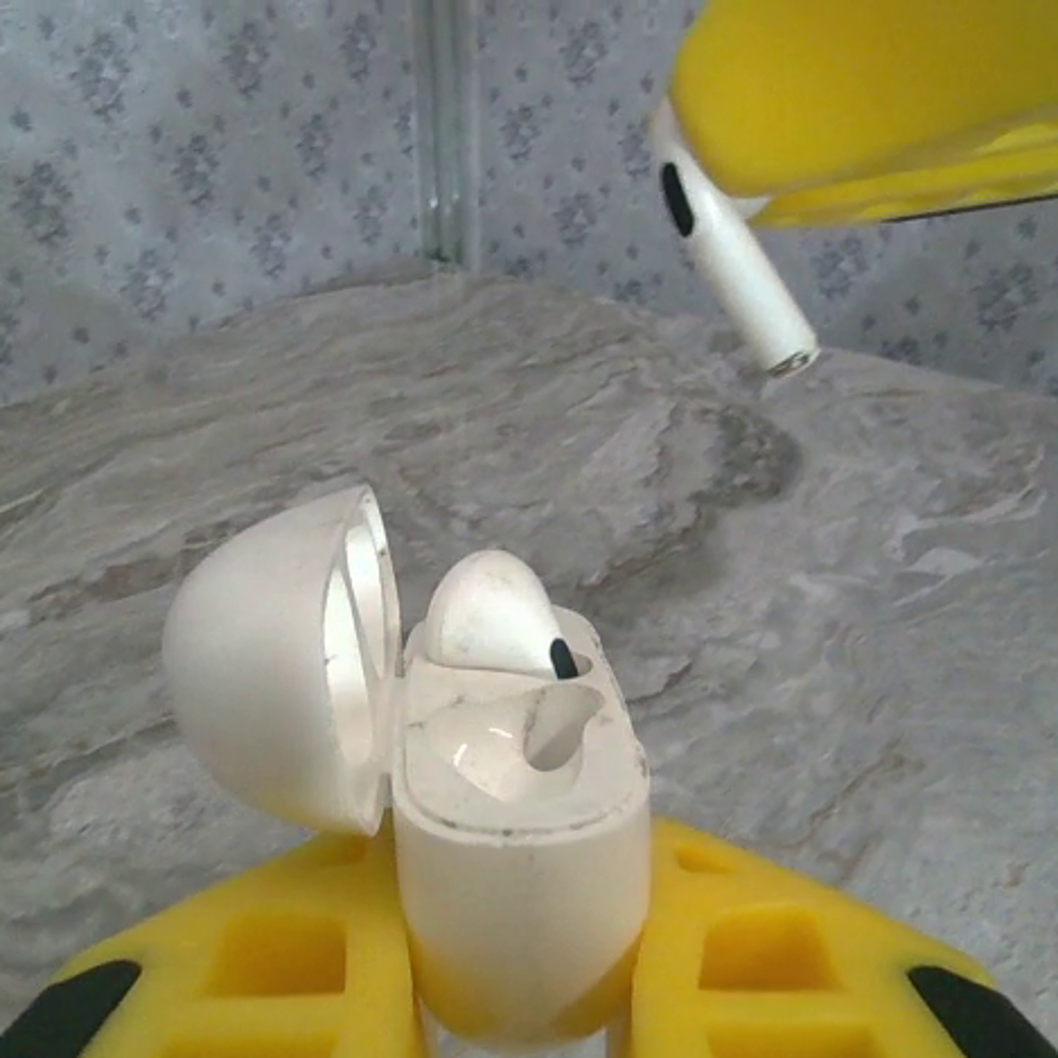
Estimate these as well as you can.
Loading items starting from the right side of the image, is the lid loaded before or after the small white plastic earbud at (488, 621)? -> after
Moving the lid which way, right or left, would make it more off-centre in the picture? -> left
